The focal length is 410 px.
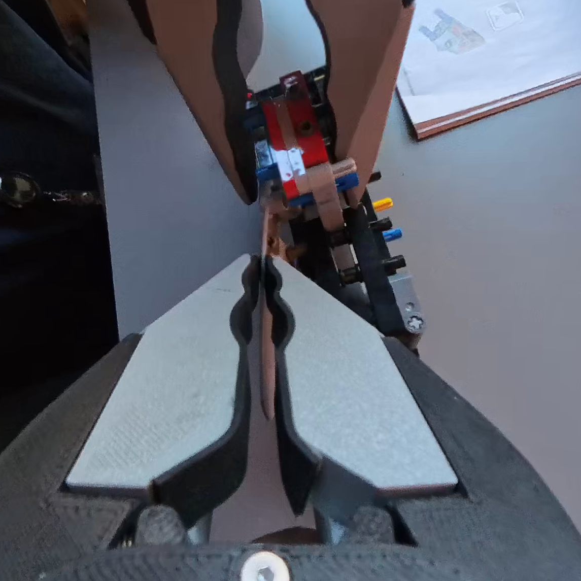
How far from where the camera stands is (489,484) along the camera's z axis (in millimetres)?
67

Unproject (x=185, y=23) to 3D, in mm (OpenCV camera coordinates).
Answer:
(-32, -81, 124)

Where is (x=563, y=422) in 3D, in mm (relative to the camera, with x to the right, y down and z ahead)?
(117, 58, 184)

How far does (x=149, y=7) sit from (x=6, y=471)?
0.131 metres

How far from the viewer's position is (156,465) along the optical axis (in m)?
0.065

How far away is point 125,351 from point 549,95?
236mm

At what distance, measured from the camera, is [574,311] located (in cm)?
19.3

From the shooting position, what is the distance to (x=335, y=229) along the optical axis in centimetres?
15.1

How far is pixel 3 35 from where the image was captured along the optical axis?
32.9 centimetres

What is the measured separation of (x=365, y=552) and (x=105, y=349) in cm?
42.9

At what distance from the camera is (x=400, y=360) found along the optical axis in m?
0.091

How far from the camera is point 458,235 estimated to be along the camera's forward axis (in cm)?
20.9

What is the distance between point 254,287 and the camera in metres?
0.122

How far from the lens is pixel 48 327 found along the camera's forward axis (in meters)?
0.369

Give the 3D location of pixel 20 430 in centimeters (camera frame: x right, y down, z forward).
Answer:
(-22.4, 11.6, 31.9)
